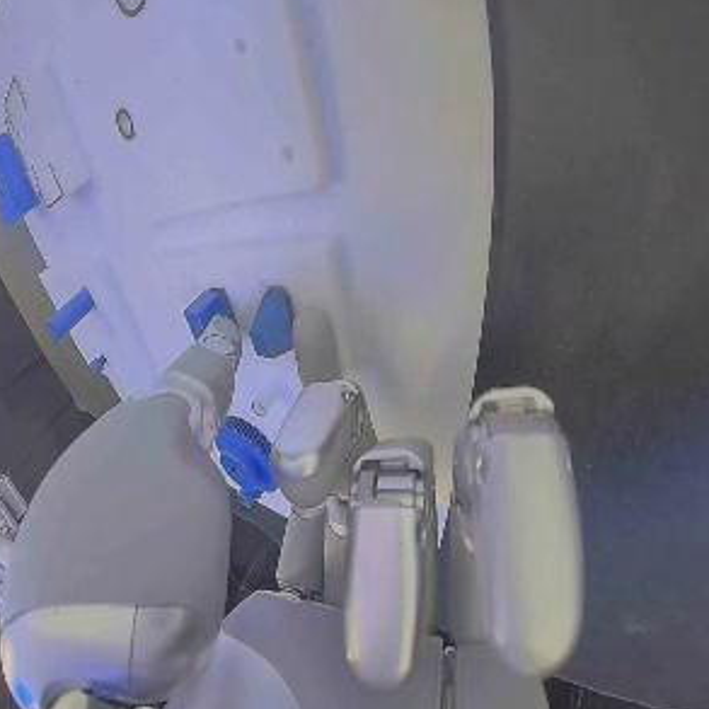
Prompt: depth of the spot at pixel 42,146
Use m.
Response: 0.122m

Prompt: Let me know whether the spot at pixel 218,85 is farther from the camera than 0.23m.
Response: no

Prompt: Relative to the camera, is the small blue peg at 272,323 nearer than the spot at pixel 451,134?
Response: no

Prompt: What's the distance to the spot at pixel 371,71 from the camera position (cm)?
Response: 8.3cm

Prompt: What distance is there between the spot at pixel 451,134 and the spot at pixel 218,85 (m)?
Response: 0.075m

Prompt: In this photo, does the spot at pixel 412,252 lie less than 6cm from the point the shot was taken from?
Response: no

